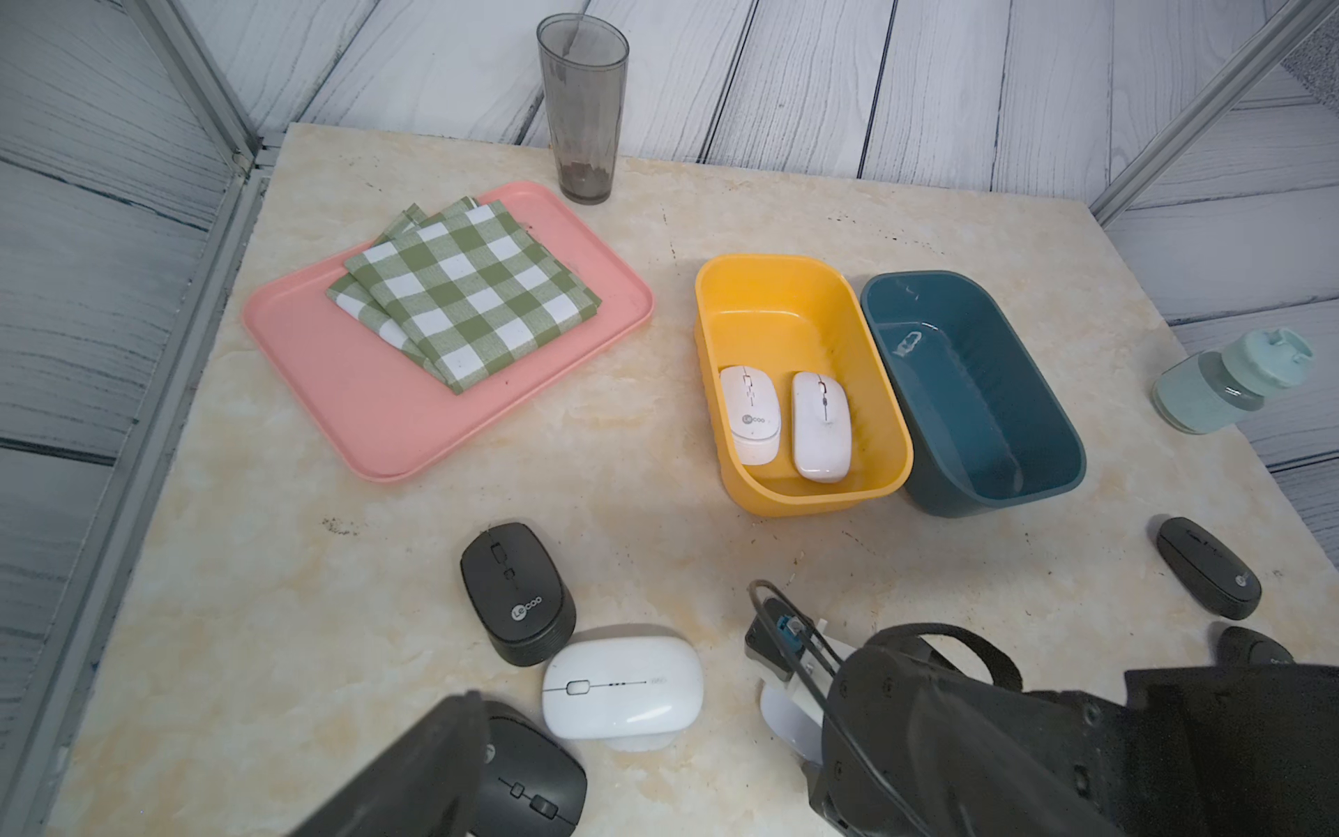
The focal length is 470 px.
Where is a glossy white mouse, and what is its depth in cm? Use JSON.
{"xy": [746, 385], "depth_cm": 42.5}
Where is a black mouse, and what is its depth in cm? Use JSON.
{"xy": [1211, 570], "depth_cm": 44.4}
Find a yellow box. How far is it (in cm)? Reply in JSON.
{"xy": [778, 306], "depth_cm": 50.0}
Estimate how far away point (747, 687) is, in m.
0.344
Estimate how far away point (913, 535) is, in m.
0.422
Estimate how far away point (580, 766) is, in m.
0.294
